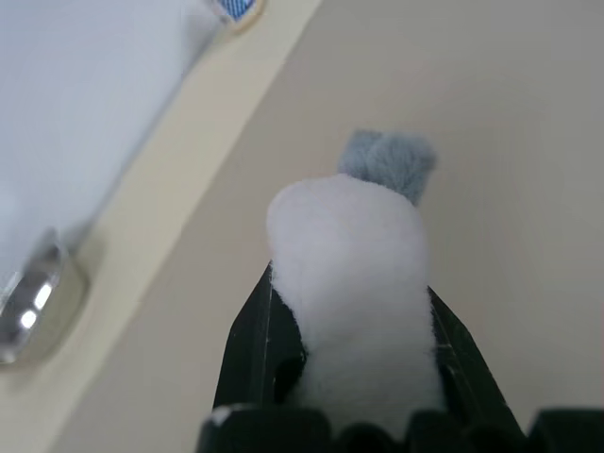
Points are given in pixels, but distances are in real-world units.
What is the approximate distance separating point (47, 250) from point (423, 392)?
1.820 ft

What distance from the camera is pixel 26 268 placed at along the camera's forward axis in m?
0.462

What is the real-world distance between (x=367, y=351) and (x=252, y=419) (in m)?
0.021

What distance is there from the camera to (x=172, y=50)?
0.578m

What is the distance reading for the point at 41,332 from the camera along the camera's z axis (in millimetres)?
432

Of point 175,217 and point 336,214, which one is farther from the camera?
point 175,217

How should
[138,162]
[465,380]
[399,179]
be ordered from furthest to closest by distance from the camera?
[138,162], [399,179], [465,380]

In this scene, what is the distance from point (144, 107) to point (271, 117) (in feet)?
1.030

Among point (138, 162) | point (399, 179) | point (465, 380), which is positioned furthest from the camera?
point (138, 162)

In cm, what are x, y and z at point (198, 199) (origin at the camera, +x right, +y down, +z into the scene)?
(-10.2, -2.9, 37.4)

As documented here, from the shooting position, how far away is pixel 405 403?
0.197 ft

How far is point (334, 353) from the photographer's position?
0.201 feet

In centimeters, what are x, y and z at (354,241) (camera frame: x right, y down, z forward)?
(1.0, 0.2, 6.8)

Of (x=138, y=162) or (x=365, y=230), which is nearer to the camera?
(x=365, y=230)

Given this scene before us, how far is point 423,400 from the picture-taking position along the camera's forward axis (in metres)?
0.061

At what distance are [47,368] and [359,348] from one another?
475 mm

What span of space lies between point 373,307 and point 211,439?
32mm

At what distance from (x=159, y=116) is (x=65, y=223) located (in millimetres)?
210

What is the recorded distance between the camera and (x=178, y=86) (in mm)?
590

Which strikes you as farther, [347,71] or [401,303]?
[347,71]

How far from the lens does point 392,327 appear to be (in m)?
0.064

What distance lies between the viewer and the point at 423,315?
0.067 meters

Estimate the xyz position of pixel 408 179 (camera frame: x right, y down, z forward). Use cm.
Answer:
(2.6, -1.2, 9.2)
